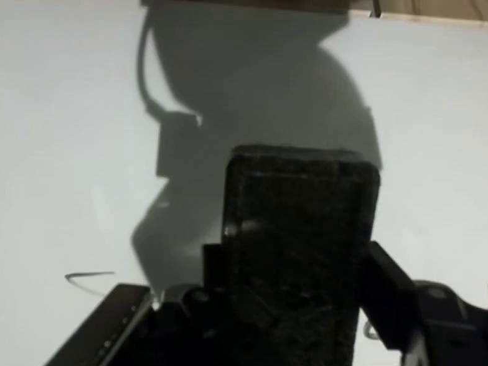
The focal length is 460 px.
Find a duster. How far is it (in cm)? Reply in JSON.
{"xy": [300, 212], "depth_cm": 15.9}
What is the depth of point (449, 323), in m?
0.107
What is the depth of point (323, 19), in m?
0.469
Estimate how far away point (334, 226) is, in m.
0.159
